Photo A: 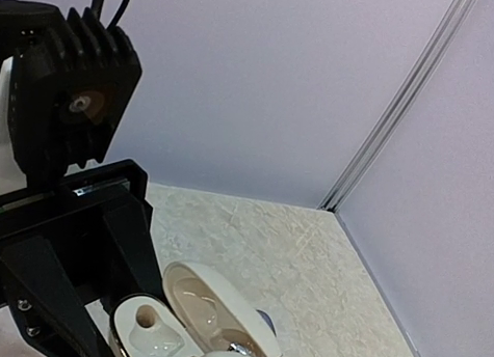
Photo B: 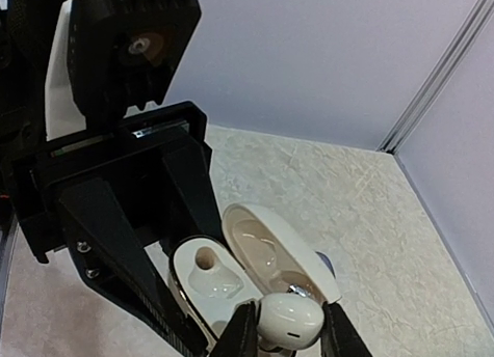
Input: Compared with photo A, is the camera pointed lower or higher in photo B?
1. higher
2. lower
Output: 2
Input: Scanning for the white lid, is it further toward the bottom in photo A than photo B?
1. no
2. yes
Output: 2
